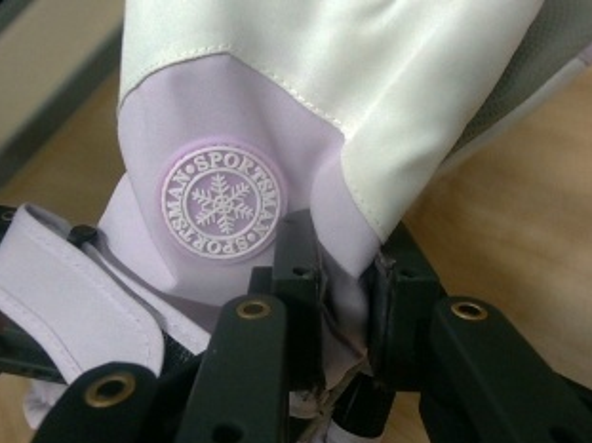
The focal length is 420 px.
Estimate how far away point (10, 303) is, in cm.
12.1
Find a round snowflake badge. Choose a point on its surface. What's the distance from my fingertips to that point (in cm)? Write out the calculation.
Where the fingertips would meet: pixel (328, 251), depth: about 11.2 cm
Round snowflake badge: pixel (221, 204), depth: about 9.4 cm
Forward = object depth - fingertip depth = 9.4 - 11.2 = -1.8 cm
Right of the fingertips: about -2.6 cm
Down from the fingertips: about -1.2 cm
Total distance = sqrt(forward^2 + right^2 + down^2) = sqrt((-1.8)^2 + (-2.6)^2 + (-1.2)^2) = 3.4 cm
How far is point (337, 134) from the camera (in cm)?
9.2
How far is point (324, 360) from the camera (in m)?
0.090
